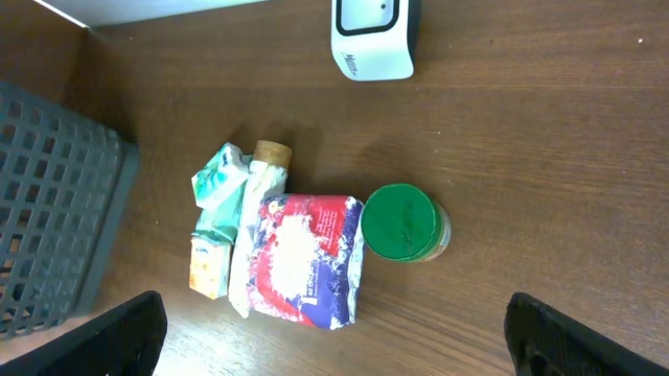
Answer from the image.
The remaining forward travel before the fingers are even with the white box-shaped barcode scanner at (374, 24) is 0.33 m.
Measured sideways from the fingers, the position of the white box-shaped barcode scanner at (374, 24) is 0.04 m to the right.
